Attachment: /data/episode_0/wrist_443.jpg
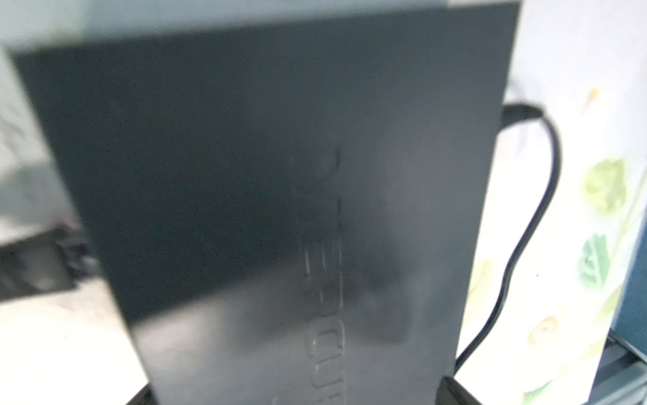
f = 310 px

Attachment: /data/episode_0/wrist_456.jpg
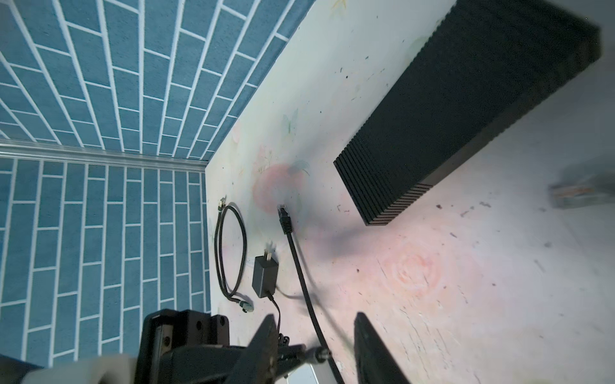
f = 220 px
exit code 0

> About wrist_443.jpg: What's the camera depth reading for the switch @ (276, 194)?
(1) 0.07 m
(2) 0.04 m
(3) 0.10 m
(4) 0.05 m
(1) 0.07 m
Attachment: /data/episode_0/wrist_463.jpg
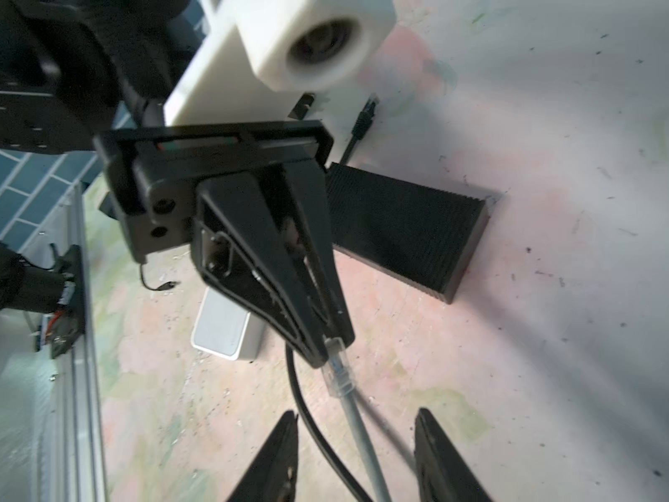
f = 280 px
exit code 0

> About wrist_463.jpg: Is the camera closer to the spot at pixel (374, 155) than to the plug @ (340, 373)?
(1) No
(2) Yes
(1) No
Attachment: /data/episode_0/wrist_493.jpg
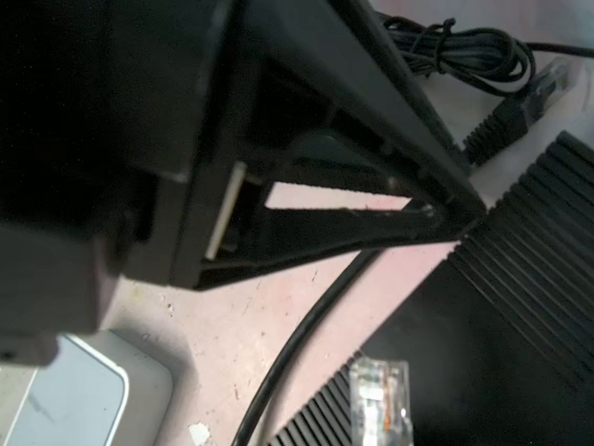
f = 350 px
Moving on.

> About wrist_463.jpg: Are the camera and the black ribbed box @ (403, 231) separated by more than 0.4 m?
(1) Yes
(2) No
(2) No
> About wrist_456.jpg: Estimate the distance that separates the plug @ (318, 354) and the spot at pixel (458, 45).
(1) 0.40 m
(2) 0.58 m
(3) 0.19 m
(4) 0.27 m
(3) 0.19 m
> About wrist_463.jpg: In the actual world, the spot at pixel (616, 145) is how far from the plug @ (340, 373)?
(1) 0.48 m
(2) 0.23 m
(2) 0.23 m
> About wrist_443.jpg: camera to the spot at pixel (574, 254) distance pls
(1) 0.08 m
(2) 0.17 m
(2) 0.17 m
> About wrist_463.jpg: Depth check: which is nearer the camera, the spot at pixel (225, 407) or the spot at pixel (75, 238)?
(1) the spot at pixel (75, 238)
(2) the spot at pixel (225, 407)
(2) the spot at pixel (225, 407)
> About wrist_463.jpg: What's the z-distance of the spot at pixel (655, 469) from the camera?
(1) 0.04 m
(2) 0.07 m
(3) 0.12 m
(3) 0.12 m
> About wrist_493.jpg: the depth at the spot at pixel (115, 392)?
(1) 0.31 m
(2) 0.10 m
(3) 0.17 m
(3) 0.17 m
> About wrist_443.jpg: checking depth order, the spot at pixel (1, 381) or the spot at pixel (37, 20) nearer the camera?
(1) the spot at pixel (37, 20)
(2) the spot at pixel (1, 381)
(1) the spot at pixel (37, 20)
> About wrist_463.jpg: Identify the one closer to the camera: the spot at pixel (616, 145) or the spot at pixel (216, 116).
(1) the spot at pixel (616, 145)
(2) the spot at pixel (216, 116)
(2) the spot at pixel (216, 116)
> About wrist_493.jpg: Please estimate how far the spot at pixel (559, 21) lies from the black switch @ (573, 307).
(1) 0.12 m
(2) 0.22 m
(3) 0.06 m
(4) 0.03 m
(1) 0.12 m
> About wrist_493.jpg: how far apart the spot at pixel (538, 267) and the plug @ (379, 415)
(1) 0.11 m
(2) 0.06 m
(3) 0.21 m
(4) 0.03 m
(2) 0.06 m
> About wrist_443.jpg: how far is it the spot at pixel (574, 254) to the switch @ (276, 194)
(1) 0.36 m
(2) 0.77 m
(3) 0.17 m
(3) 0.17 m
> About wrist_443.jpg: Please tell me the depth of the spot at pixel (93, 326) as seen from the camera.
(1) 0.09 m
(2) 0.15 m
(1) 0.09 m
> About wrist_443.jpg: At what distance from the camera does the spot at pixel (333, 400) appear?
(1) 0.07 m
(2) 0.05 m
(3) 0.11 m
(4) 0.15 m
(3) 0.11 m
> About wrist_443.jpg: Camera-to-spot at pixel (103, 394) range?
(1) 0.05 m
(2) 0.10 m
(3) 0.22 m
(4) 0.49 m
(2) 0.10 m
